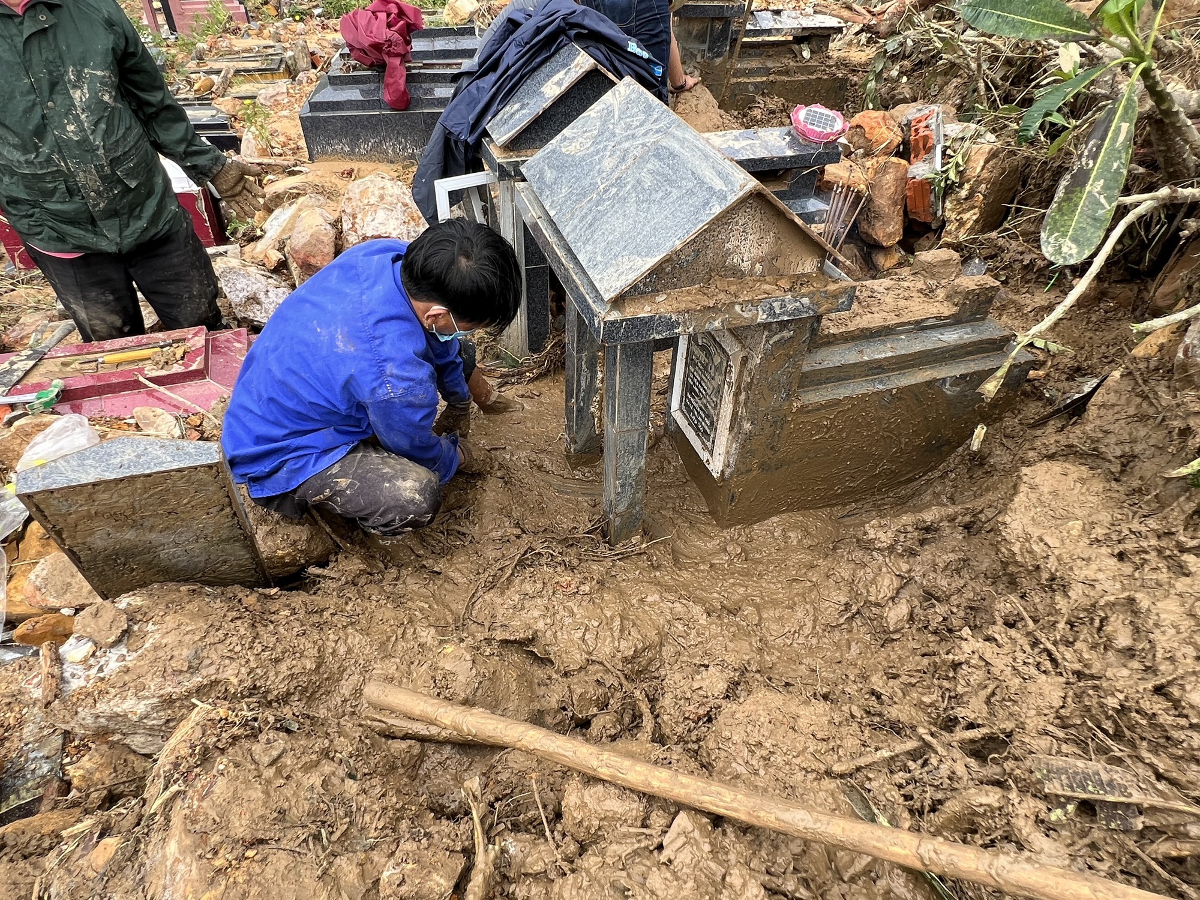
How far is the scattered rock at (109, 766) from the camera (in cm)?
202.0
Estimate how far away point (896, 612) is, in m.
2.475
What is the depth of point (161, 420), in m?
3.146
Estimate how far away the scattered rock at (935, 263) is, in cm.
298.8
